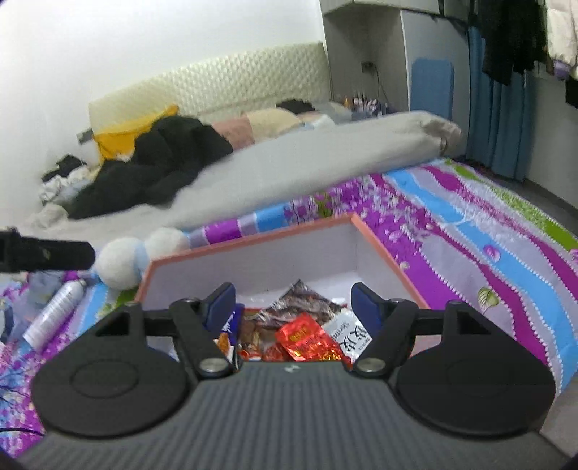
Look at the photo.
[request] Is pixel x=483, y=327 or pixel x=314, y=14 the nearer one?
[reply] Pixel x=483, y=327.
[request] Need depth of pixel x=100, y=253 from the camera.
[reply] 46.2 cm.
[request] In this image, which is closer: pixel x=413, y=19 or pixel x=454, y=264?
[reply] Pixel x=454, y=264.
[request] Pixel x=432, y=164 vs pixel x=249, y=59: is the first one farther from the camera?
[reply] No.
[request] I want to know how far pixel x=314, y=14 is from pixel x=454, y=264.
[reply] 204.3 cm.
